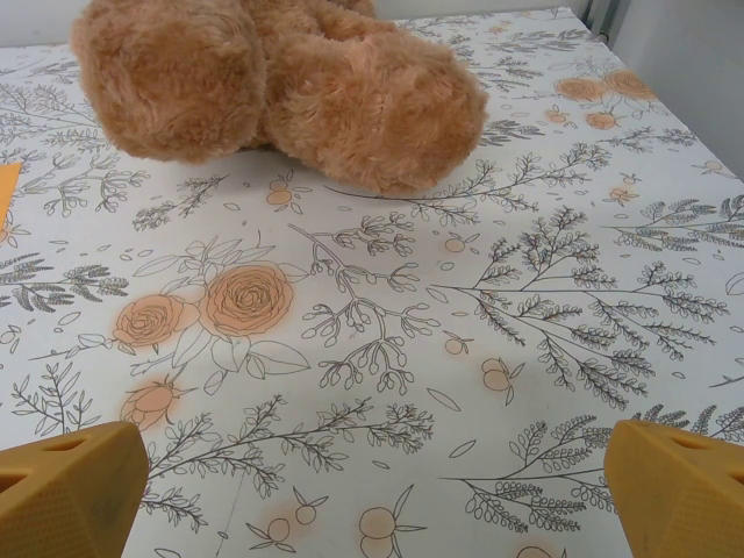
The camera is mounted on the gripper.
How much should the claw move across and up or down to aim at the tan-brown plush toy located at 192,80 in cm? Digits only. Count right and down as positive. -5.6, -6.5
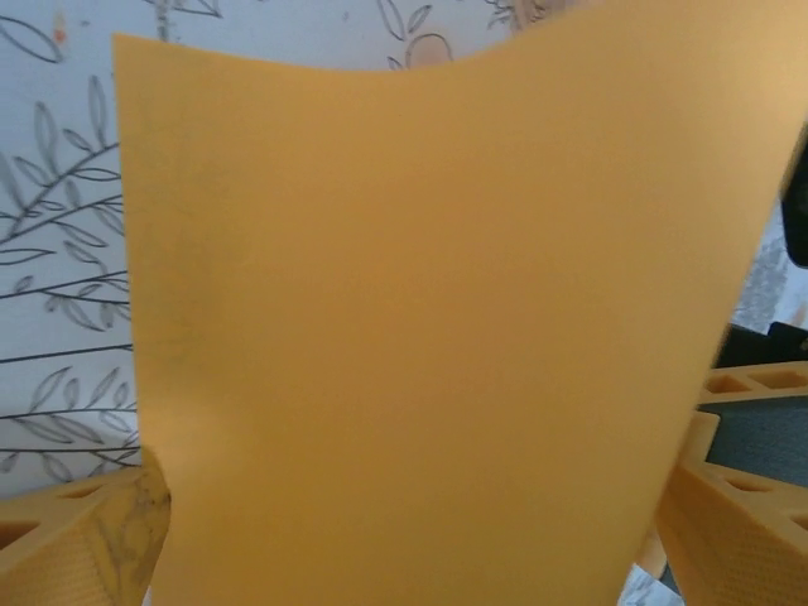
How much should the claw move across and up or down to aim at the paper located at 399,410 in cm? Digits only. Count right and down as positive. -0.2, -0.6
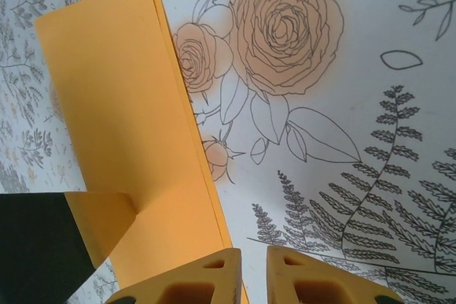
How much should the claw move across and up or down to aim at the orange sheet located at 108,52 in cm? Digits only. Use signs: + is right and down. -7.1, -4.8
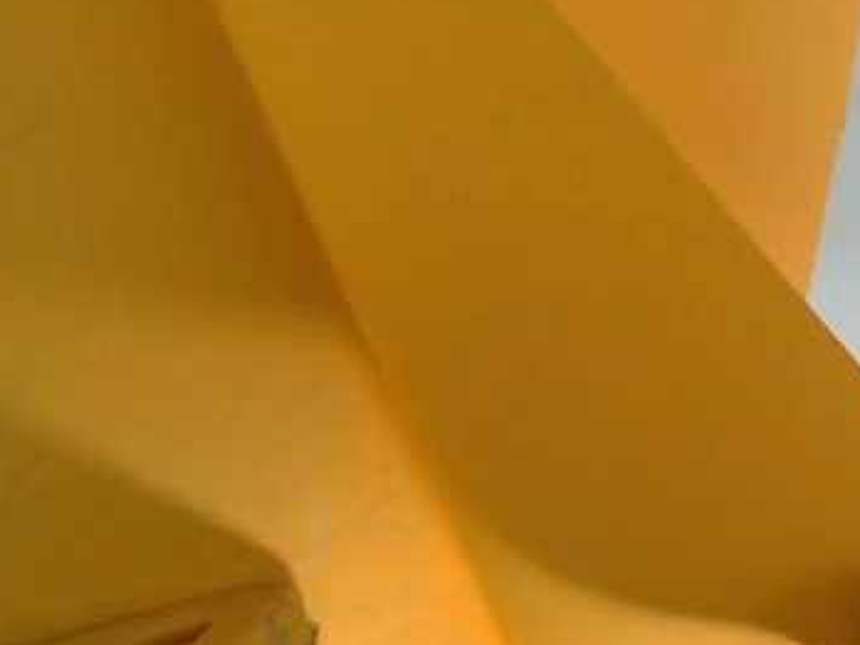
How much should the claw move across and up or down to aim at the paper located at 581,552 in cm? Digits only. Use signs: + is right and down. 0.0, -0.5
